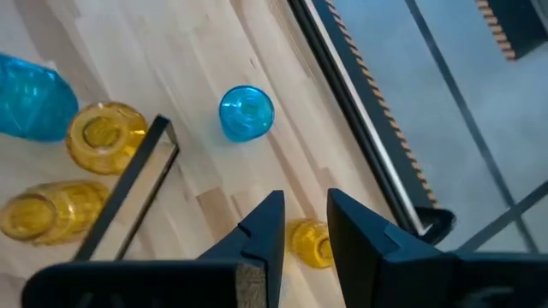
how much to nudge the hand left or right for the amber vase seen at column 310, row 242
right by 28 mm
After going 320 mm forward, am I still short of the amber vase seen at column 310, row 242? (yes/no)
no
